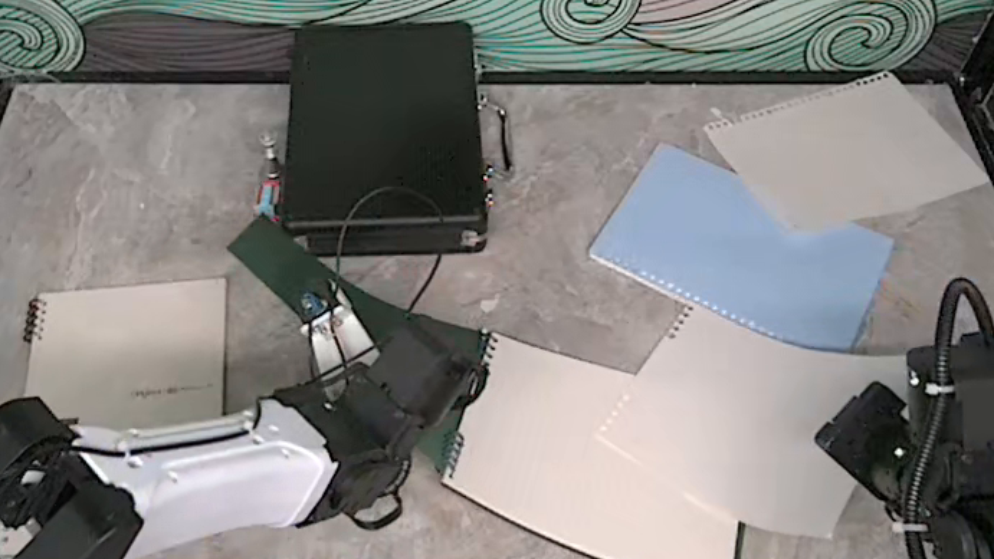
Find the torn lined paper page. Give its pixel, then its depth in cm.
(833, 160), 116.8 cm
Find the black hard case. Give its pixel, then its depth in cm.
(383, 128), 113.5 cm
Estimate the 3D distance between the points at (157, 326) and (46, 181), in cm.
24.2
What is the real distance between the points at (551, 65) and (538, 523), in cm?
57.4
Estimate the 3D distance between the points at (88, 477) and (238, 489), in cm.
9.3
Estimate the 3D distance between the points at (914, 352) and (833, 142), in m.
0.543
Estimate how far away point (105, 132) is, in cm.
119.2
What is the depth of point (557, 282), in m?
1.061
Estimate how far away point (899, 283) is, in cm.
105.5
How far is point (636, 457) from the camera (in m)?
0.946
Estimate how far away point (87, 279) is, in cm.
105.8
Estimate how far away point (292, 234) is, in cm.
102.8
